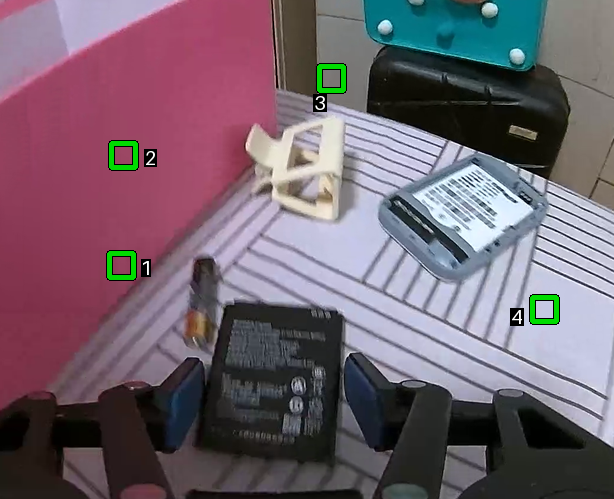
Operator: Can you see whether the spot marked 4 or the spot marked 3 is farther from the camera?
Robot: The spot marked 3, it's more distant.
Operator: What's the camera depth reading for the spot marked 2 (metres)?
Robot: Looks like 0.158 m.
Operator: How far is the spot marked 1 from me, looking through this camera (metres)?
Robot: That's 0.180 m.
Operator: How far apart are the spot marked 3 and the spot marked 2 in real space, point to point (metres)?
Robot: About 0.958 m, straight-line.
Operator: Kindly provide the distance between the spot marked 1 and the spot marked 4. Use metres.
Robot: Looks like 0.198 m.
